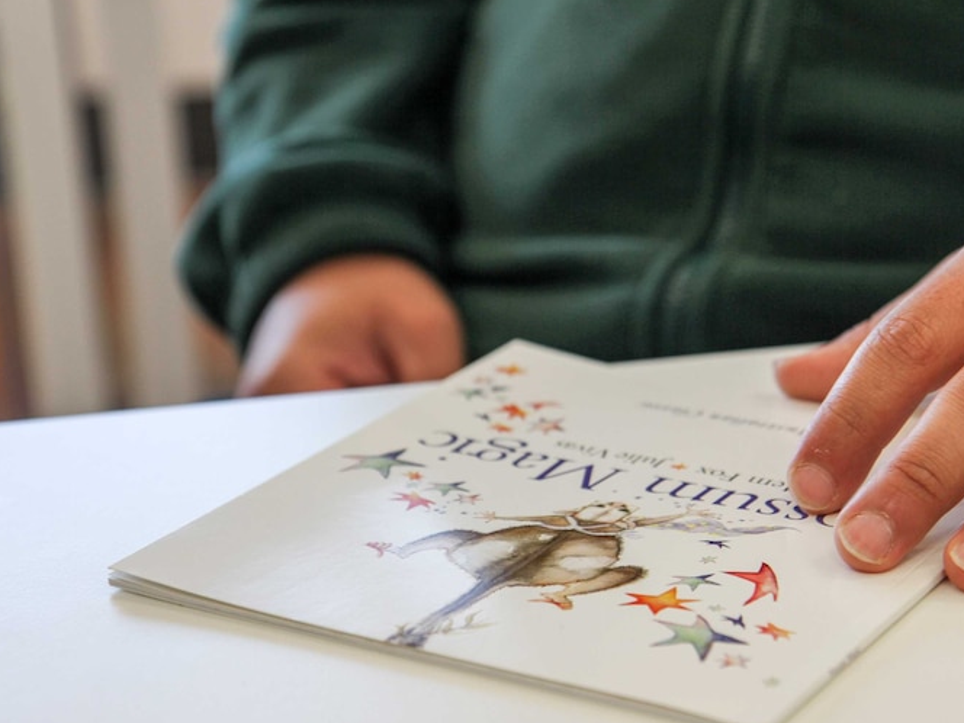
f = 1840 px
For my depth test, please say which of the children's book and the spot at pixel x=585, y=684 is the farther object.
the children's book
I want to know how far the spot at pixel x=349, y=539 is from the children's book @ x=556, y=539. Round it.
0.06m
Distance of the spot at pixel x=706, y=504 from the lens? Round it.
0.55m
